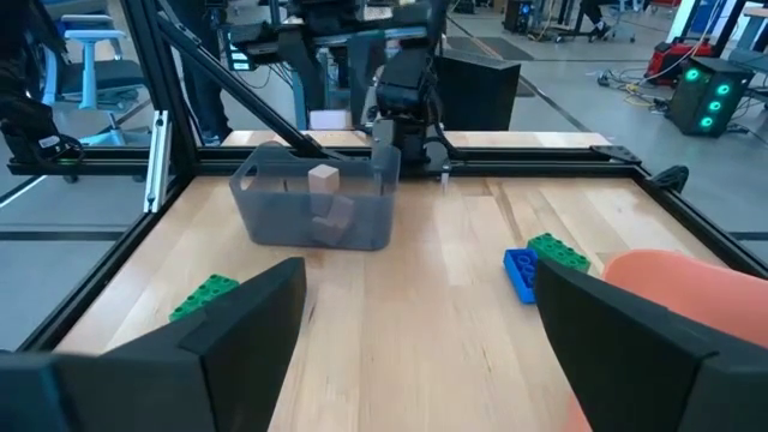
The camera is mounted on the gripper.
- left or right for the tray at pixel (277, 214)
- Left.
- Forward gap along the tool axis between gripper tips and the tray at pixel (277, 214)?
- Approximately 31.7 centimetres.
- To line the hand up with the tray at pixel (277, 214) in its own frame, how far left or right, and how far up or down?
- Left 13.2 centimetres; down 10.0 centimetres.
